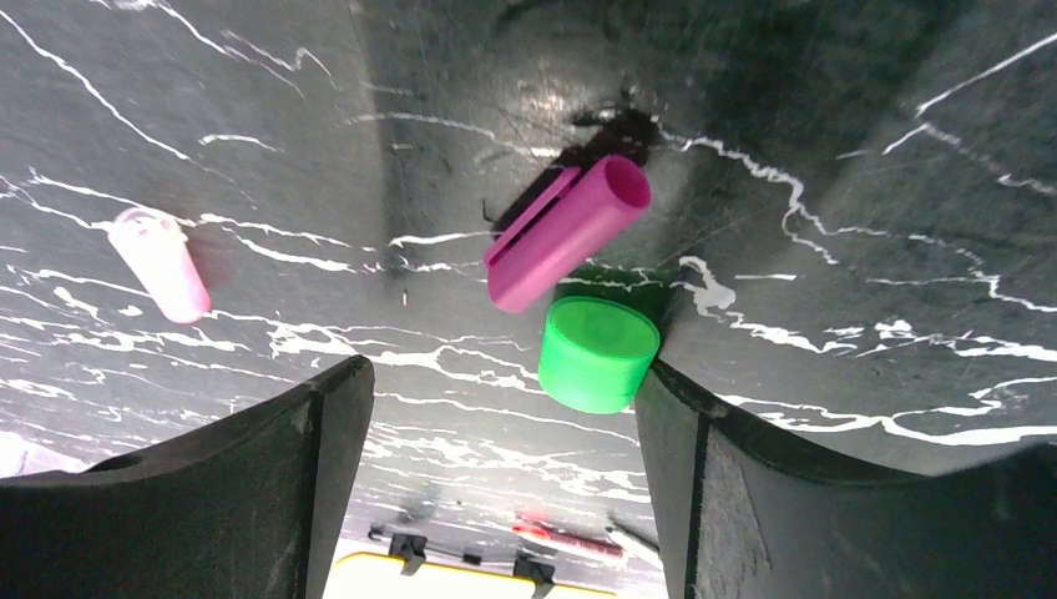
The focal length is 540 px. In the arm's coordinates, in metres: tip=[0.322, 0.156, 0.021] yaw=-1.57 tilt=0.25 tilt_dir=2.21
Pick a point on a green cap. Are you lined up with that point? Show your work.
Green cap: at (600, 348)
Spot straight below the gripper: (507, 342)
Gap right in the picture ≈ 0.024 m
Gap up in the picture ≈ 0.029 m
Picture right, in the arm's axes = (cos(yaw), sin(yaw)) = (cos(-1.57), sin(-1.57)) = (0.001, -1.000)
Picture up, in the arm's axes = (-sin(yaw), cos(yaw)) = (1.000, 0.001)
Move = gap right × picture right + gap up × picture up = 0.024 × (0.001, -1.000) + 0.029 × (1.000, 0.001) = (0.029, -0.024) m
New position = tip + move = (0.322, 0.156) + (0.029, -0.024) = (0.351, 0.132) m
Length of the move = √(0.029² + (-0.024)²) = 0.038 m
Lined up (within 0.02 m)? 0.038 ≥ 0.02, so no
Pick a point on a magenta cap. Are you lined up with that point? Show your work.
Magenta cap: at (585, 209)
Spot straight below the gripper: (507, 342)
Gap right in the picture ≈ 0.016 m
Gap up in the picture ≈ 0.070 m
Picture right, in the arm's axes = (cos(yaw), sin(yaw)) = (cos(-1.57), sin(-1.57)) = (0.001, -1.000)
Picture up, in the arm's axes = (-sin(yaw), cos(yaw)) = (1.000, 0.001)
Move = gap right × picture right + gap up × picture up = 0.016 × (0.001, -1.000) + 0.070 × (1.000, 0.001) = (0.070, -0.016) m
New position = tip + move = (0.322, 0.156) + (0.070, -0.016) = (0.392, 0.140) m
Length of the move = √(0.070² + (-0.016)²) = 0.072 m
Lined up (within 0.02 m)? 0.072 ≥ 0.02, so no
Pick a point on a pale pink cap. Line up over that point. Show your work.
Pale pink cap: at (148, 240)
Spot straight below the gripper: (507, 342)
Gap right in the picture ≈ -0.083 m
Gap up in the picture ≈ 0.036 m
Picture right, in the arm's axes = (cos(yaw), sin(yaw)) = (cos(-1.57), sin(-1.57)) = (0.001, -1.000)
Picture up, in the arm's axes = (-sin(yaw), cos(yaw)) = (1.000, 0.001)
Move = gap right × picture right + gap up × picture up = -0.083 × (0.001, -1.000) + 0.036 × (1.000, 0.001) = (0.036, 0.083) m
New position = tip + move = (0.322, 0.156) + (0.036, 0.083) = (0.358, 0.239) m
Length of the move = √(0.036² + 0.083²) = 0.090 m
Lined up before moving (within 0.02 m)? 0.090 ≥ 0.02, so no
